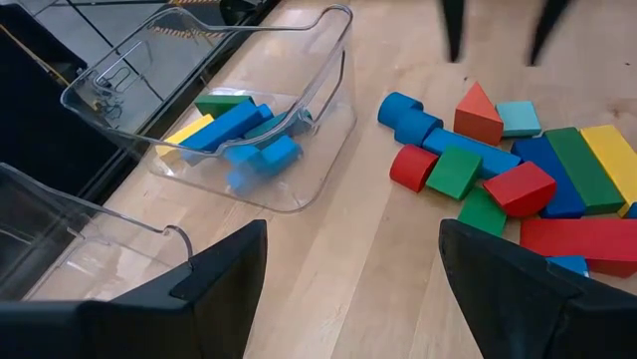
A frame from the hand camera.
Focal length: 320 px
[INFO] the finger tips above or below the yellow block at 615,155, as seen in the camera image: below
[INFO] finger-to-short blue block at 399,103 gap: 9.1 inches
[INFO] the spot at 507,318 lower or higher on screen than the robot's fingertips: lower
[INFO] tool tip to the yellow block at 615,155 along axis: 5.2 inches
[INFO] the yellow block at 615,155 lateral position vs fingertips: 8.1 inches right
